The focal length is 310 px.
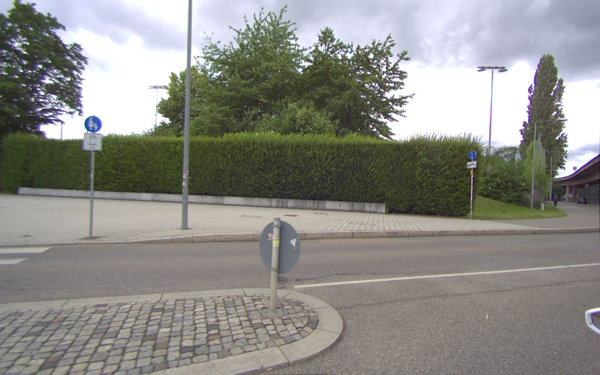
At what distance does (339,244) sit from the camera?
312 inches

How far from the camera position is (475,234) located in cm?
1069

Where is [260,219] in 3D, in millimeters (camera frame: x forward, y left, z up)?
(11063, 1519, -1023)

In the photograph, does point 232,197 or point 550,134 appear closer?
point 232,197

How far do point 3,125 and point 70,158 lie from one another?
34.1ft

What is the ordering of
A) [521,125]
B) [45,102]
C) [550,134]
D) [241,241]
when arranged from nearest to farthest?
[241,241]
[45,102]
[550,134]
[521,125]

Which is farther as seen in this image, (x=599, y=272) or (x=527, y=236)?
(x=527, y=236)

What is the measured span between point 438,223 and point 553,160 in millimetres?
70214

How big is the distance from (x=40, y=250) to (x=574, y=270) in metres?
10.6

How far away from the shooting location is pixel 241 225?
9680 mm

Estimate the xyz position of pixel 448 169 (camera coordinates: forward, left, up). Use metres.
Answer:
(15.50, -7.39, 1.00)

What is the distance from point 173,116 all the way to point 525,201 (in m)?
39.0

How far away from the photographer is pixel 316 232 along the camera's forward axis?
902 cm

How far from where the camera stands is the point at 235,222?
10.2 m

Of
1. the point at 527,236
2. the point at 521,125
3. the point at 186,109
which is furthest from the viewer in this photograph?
the point at 521,125

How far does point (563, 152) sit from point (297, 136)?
6915 cm

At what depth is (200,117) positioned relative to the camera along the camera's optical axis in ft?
69.1

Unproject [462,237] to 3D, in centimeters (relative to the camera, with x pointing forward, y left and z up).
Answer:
(958, -498, -143)

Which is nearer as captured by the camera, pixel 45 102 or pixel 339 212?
pixel 339 212

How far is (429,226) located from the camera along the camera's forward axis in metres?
10.8

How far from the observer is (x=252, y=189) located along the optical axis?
704 inches

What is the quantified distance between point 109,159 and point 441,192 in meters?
19.8

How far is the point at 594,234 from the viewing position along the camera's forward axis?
12057 millimetres
